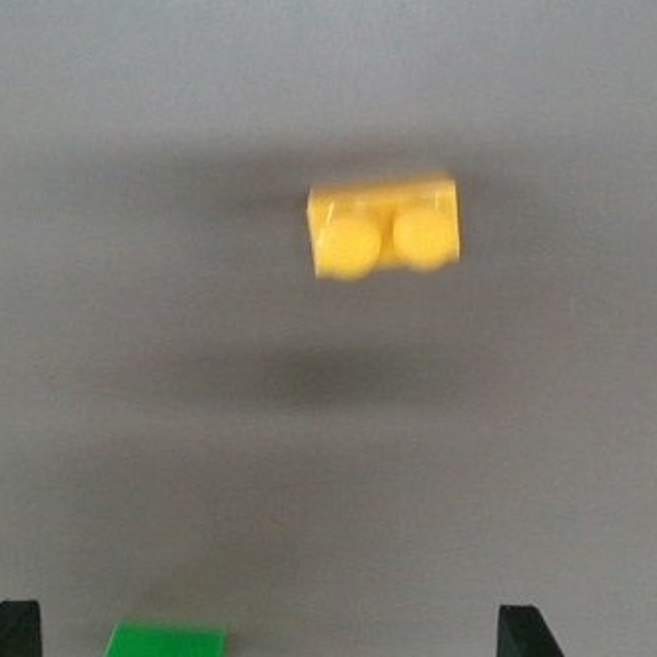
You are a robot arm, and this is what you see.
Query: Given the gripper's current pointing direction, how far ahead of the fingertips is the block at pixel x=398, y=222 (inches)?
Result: 6.6
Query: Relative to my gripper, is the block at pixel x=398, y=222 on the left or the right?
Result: right
